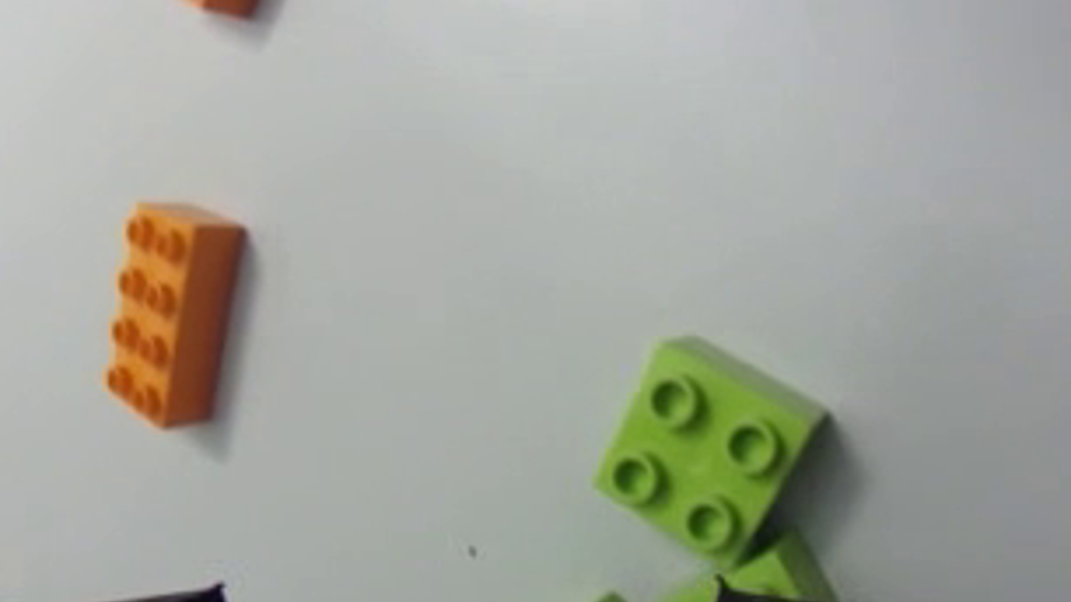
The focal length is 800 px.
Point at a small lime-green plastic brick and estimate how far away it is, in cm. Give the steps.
Pixel: (715, 432)
Opposite edges: (659, 524), (748, 369)
Size in the image = sqrt((748 - 659)**2 + (524 - 369)**2) = 179 px
Actual size ~ 3.2 cm
Depth = focal length * actual size / size in the image = 800 * 3.2 / 179 = 14.3 cm
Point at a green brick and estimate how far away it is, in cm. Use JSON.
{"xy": [785, 572], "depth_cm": 12.8}
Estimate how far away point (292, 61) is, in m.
0.203
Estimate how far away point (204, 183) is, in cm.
23.0
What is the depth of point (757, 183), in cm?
14.1
